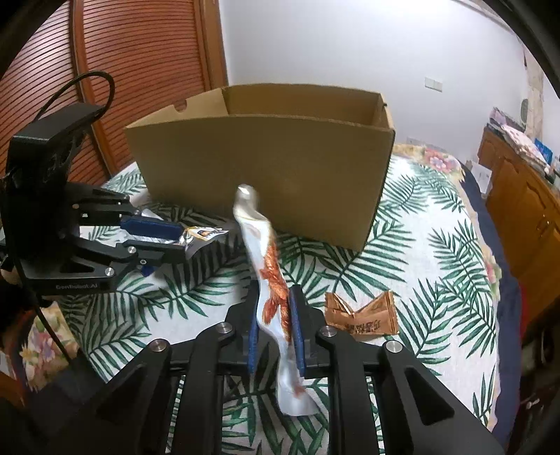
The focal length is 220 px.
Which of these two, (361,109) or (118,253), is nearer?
(118,253)

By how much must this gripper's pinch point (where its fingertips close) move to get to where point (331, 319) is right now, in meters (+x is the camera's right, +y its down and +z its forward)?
(0.039, 0.025, 0.010)

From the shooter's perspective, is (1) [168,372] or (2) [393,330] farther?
(2) [393,330]

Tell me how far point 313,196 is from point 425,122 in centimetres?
200.2

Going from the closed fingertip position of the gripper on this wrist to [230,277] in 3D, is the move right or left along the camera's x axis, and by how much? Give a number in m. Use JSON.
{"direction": "left", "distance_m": 0.042}

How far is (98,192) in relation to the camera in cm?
15.8

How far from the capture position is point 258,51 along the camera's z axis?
4.898ft

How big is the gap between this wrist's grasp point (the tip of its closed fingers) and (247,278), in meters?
0.066

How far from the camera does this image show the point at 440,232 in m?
0.209

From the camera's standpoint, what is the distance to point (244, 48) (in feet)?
4.913

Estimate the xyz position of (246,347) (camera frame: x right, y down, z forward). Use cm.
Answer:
(-1.0, 4.3, 7.2)

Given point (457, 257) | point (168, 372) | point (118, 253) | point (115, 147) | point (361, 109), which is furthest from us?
point (115, 147)

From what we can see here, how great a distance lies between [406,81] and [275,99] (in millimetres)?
1729

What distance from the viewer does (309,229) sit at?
0.206 m

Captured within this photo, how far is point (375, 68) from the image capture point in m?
1.252

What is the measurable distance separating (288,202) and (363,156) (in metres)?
0.081

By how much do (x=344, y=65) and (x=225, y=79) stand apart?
1156mm

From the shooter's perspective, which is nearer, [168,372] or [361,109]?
[168,372]

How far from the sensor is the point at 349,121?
1.021 ft

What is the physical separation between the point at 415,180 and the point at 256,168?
275 mm

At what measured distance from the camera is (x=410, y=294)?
161 mm

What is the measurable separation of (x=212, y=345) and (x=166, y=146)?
0.210m

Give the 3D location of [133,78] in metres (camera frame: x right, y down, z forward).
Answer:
(-0.587, -0.639, 0.580)

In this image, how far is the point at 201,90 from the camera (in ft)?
3.175

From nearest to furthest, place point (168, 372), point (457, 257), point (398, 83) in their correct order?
point (168, 372) → point (457, 257) → point (398, 83)

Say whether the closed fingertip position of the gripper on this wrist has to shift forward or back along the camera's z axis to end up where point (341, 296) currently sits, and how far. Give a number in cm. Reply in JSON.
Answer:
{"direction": "forward", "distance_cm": 4.1}

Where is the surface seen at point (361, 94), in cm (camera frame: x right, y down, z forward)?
(13.8, -21.9, 27.2)
